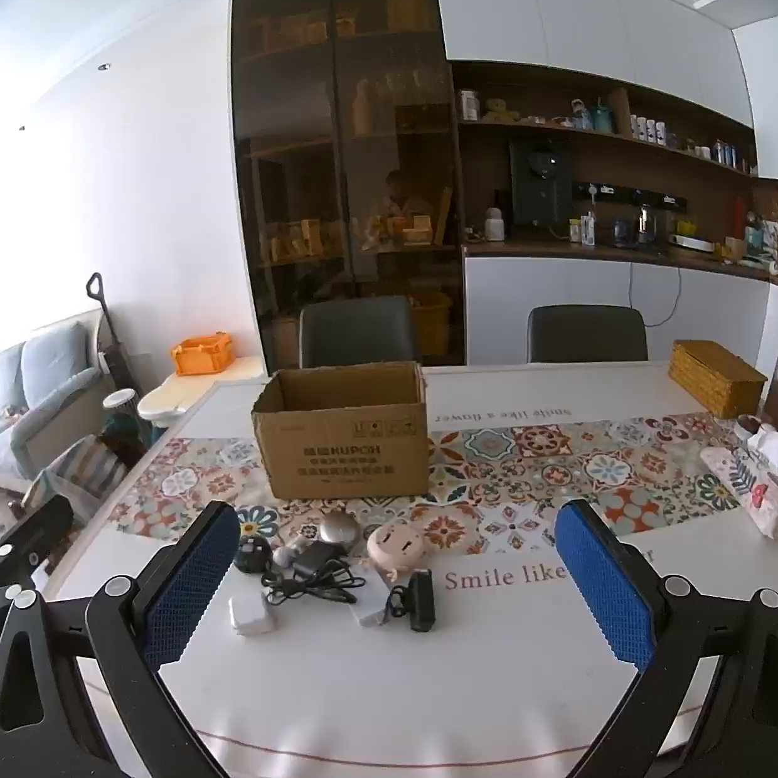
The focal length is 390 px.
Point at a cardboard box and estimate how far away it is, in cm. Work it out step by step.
Pixel: (334, 431)
Edges: (256, 437), (426, 427)
Span in the image = √((426 - 256)² + (437 - 427)²) = 170 px
Real span ≈ 22.8 cm
Distance = focal length · real span / span in the image = 390 · 22.8 / 170 = 52.3 cm
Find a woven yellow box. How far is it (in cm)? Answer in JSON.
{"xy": [717, 377], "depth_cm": 62.5}
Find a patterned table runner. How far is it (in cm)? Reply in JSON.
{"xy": [497, 484], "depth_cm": 55.6}
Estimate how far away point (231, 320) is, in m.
1.868
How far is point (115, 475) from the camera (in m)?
0.658
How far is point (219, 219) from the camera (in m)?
1.652
